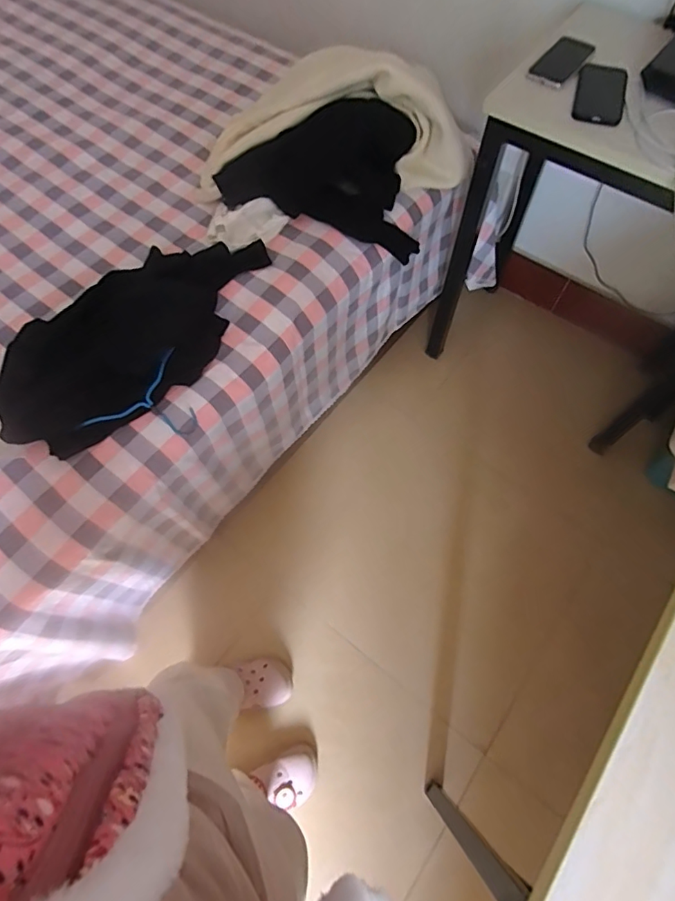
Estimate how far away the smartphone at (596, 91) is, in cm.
81.8
